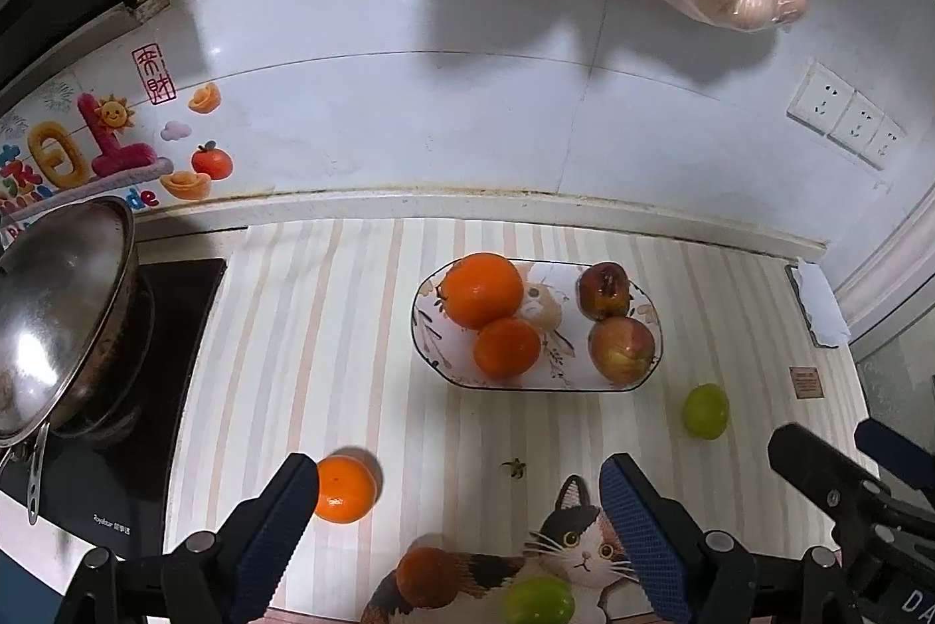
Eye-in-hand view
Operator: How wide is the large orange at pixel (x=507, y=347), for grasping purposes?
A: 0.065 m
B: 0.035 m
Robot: A
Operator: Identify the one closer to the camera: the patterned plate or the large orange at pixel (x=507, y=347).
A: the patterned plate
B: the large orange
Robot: B
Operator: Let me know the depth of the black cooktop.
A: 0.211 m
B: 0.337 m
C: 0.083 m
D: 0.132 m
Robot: B
